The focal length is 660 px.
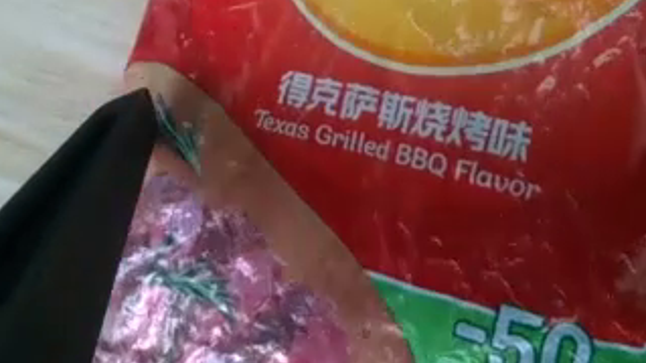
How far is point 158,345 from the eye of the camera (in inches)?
5.13

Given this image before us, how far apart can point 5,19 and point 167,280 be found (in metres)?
0.11

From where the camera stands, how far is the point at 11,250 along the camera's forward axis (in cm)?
8.7

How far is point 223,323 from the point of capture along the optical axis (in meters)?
0.13

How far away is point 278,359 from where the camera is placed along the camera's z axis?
0.425ft

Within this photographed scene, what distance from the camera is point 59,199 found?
9.4cm

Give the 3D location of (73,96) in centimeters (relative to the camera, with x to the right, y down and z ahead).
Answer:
(-6.8, -2.3, 18.7)

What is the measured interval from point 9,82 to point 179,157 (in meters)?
0.09

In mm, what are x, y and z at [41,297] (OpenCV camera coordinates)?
(-33, 13, 81)

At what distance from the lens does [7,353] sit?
7.5 centimetres

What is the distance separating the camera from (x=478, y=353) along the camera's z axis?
12.0cm

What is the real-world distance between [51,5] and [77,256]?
5.01 inches

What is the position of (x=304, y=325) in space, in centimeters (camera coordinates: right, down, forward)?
(-0.3, 2.6, 12.5)

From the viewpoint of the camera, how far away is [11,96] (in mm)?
191

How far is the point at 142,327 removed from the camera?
5.15 inches
